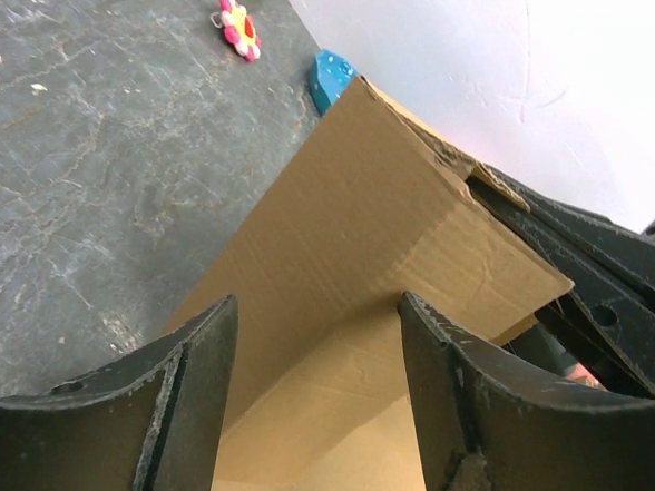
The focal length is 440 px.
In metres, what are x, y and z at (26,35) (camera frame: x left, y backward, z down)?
(0.186, -0.266, -0.130)

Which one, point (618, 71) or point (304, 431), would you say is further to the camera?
point (618, 71)

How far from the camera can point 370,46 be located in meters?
0.683

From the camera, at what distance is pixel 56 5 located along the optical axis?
29.6cm

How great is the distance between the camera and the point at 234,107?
412 mm

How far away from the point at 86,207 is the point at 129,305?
0.062m

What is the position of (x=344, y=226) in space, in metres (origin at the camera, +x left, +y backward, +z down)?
(-0.006, -0.145, -0.006)

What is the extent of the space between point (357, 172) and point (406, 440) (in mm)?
304

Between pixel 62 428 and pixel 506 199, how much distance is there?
0.181 metres

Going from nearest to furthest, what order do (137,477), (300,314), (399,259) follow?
(137,477) < (399,259) < (300,314)

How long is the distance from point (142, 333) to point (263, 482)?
0.107 m

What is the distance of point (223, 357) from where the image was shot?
12.3 cm

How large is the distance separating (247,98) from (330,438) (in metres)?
0.339

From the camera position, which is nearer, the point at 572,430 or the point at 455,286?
the point at 572,430

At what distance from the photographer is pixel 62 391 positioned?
7.2 cm

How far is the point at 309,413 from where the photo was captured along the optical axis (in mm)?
184

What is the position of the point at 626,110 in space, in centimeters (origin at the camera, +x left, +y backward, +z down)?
(-41.5, -60.6, -18.7)

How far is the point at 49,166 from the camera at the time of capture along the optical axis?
0.239m

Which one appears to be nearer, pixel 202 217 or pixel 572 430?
pixel 572 430

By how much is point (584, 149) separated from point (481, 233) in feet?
2.051

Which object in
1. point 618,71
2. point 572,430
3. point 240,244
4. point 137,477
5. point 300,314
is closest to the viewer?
point 572,430

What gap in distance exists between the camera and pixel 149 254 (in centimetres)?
26.4

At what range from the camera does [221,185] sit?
13.58 inches
